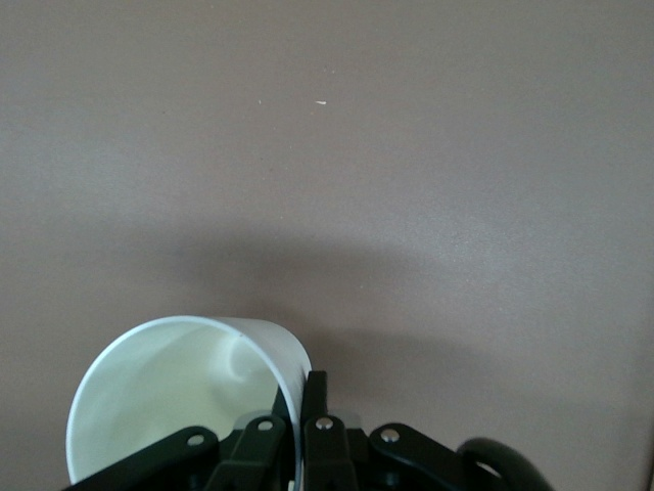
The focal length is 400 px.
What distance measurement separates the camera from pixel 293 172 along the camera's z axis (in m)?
0.245

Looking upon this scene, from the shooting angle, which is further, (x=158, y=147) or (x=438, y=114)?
(x=158, y=147)

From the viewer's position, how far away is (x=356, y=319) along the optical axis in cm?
23.8

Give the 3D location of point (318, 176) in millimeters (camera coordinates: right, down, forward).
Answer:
(-7, -43, 243)

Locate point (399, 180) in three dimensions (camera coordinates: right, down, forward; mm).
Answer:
(42, -40, 237)

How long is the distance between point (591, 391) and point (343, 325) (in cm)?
14.4

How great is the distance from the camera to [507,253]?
0.747 ft

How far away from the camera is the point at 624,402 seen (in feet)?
0.714

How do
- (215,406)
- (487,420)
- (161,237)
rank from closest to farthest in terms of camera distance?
(215,406), (487,420), (161,237)

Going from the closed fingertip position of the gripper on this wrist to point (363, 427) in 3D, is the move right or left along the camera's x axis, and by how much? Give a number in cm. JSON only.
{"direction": "right", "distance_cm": 3.1}

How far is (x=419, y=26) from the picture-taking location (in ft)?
0.781

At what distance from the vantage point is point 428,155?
0.771 ft

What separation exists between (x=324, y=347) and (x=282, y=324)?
0.029 m

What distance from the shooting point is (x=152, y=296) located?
0.255m

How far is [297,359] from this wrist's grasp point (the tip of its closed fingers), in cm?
1.5

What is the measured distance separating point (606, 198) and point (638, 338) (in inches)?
3.12

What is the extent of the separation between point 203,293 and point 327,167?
111 millimetres

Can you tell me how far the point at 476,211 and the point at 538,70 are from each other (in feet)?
0.294

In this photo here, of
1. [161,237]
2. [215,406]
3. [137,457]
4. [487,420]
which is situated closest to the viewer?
[137,457]

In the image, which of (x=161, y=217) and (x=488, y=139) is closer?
(x=488, y=139)

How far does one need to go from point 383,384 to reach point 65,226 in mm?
232

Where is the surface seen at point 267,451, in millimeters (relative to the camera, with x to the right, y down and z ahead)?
(-16, 53, 102)

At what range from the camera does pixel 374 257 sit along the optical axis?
0.779ft

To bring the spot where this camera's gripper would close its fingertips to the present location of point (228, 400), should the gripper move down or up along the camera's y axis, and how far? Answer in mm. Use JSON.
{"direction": "down", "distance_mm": 21}

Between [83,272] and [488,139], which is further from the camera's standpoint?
[83,272]

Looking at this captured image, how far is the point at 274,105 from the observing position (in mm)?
248

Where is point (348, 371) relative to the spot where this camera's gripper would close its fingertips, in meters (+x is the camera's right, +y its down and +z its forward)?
(0.022, 0.015, 0.074)
